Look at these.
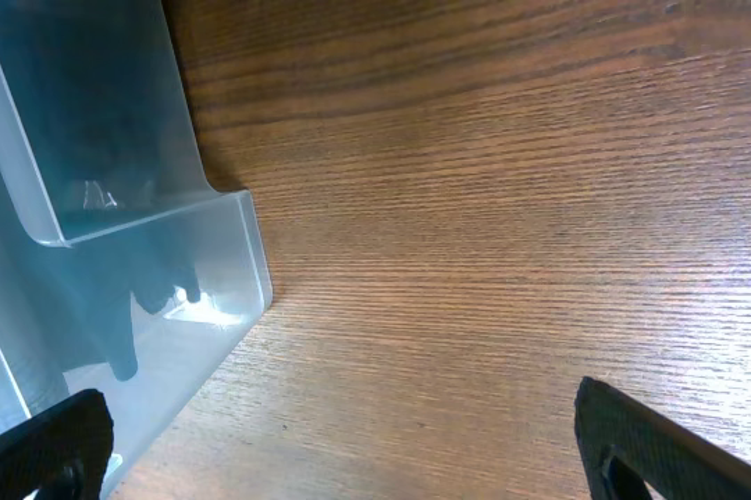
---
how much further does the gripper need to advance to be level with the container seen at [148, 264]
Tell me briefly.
Approximately 9.3 centimetres.
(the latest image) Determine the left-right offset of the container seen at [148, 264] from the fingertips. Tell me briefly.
7.3 centimetres to the left or so.
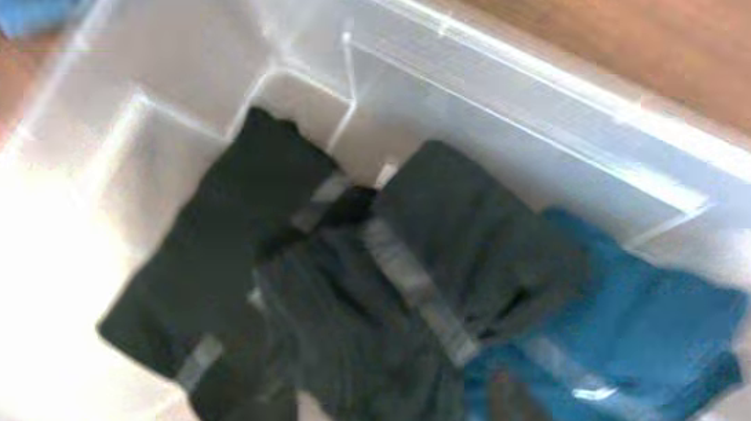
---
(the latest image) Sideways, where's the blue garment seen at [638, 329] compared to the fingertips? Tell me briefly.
Around 12.4 centimetres to the right.
